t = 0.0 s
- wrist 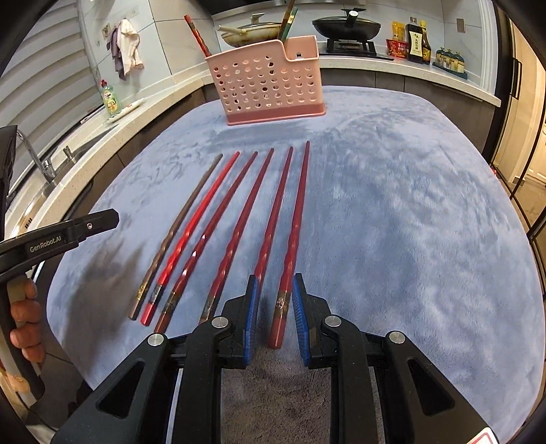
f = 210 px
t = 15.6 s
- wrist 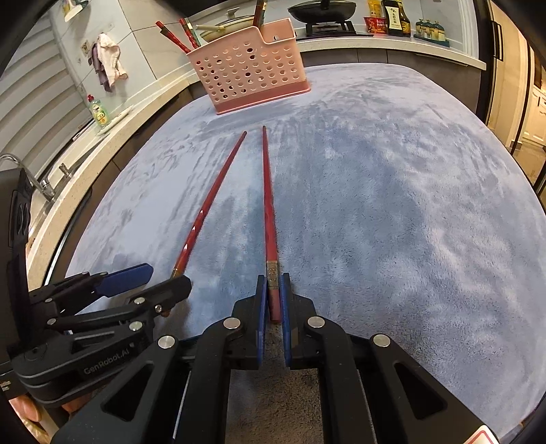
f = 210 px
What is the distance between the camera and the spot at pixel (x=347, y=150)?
~0.185 m
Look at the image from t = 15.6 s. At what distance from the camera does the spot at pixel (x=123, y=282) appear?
~0.142 m
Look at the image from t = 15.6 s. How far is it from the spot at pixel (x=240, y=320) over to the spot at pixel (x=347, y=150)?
~0.176 m
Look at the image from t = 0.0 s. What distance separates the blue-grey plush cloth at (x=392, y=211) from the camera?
~0.167 m
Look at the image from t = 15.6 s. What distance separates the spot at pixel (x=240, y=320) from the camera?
~0.077 m
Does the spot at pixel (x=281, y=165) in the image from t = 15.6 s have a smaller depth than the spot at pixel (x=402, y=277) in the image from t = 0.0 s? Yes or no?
no
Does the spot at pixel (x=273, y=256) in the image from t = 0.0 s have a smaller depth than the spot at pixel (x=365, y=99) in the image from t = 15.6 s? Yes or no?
yes
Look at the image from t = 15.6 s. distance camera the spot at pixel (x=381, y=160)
~0.165 m
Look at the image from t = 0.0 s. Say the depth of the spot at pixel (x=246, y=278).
~0.157 m
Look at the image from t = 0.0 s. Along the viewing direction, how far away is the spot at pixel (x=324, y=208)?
~0.185 m
